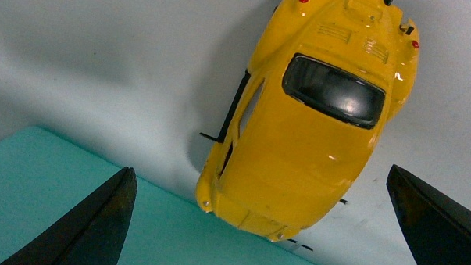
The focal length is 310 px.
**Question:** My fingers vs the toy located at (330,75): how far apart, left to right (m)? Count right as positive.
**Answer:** 0.018

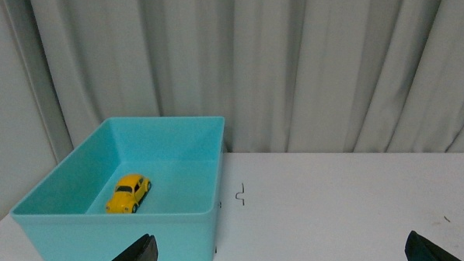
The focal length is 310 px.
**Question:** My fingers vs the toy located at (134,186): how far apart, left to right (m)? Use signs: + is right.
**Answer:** -0.192

